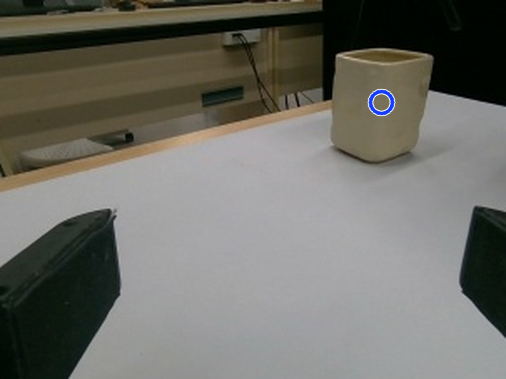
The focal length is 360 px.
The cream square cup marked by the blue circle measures 0.099 m across.
